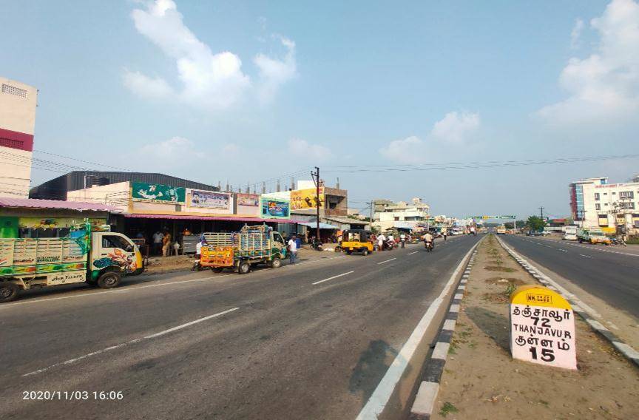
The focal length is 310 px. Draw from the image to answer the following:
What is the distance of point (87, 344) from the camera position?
536cm

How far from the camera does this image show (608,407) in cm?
329

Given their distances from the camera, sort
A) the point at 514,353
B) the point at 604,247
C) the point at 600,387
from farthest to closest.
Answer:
the point at 604,247, the point at 514,353, the point at 600,387

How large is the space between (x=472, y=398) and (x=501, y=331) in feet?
9.27

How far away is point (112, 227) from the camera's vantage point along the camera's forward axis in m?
20.2

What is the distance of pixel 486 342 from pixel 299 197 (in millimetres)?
48048

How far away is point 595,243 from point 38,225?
193 ft

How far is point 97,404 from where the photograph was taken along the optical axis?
11.5ft

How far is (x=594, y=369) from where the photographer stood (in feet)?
13.8

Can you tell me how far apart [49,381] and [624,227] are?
271 feet

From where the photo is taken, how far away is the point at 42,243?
9.59 metres

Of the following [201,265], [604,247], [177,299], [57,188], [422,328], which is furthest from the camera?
[57,188]

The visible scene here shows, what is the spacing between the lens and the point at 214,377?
162 inches

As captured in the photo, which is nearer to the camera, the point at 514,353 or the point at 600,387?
the point at 600,387

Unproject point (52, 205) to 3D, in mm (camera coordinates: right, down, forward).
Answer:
(-15384, -277, 17875)

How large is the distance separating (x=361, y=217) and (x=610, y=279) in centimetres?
5886

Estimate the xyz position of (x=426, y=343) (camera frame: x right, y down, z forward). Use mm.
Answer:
(1877, 2345, 5441)

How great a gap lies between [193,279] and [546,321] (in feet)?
40.5

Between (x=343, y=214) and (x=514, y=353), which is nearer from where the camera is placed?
(x=514, y=353)

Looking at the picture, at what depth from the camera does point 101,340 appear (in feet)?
18.3

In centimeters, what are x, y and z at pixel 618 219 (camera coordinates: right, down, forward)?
(6178, 206, 6397)

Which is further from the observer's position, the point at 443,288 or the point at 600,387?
the point at 443,288

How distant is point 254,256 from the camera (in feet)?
51.1
